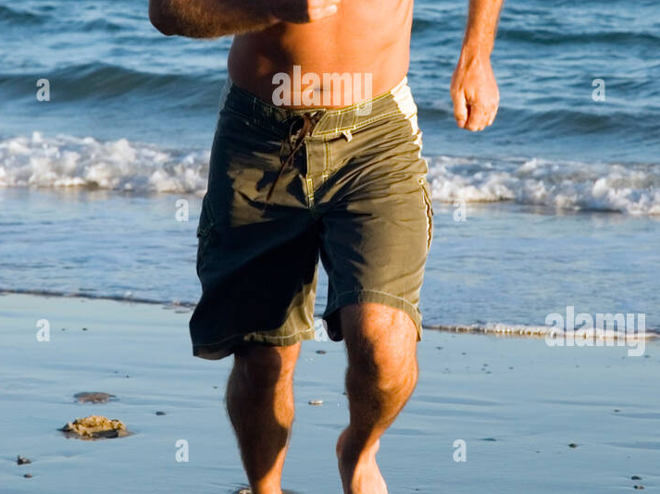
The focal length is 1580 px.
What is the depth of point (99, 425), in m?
5.488
